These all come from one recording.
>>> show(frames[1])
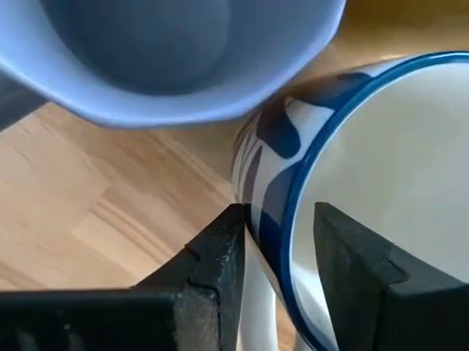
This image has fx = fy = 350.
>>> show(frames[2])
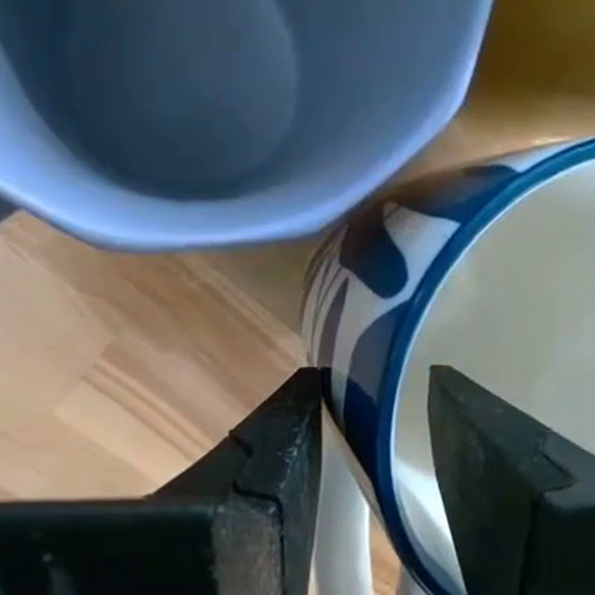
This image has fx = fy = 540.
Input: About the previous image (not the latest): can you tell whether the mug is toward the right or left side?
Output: left
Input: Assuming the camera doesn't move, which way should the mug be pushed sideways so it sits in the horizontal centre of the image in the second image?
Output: right
